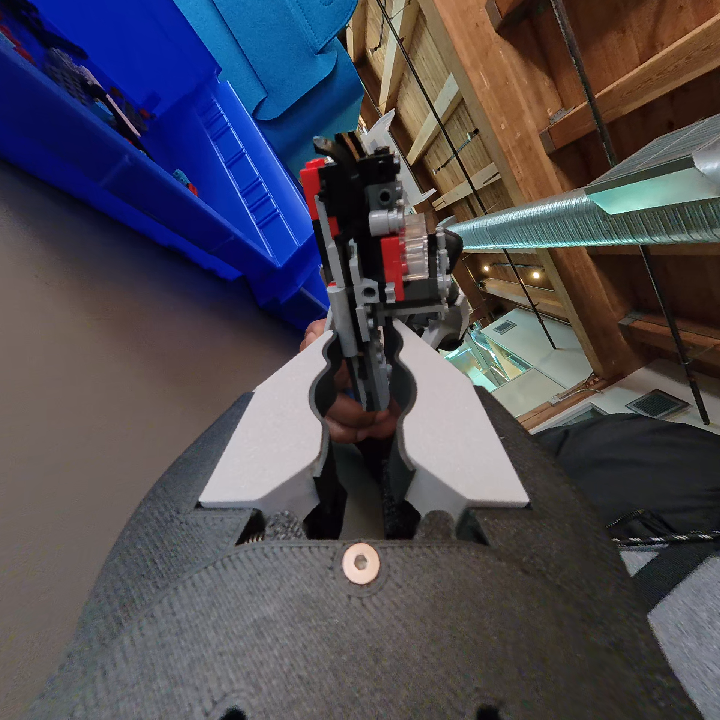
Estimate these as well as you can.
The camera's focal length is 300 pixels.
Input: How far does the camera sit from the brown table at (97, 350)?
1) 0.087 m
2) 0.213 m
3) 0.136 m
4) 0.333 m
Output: 3
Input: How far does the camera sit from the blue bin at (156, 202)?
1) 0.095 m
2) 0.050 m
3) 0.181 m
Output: 3
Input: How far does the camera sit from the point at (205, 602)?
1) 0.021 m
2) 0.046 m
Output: 2
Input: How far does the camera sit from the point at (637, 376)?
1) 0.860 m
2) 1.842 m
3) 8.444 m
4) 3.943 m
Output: 4
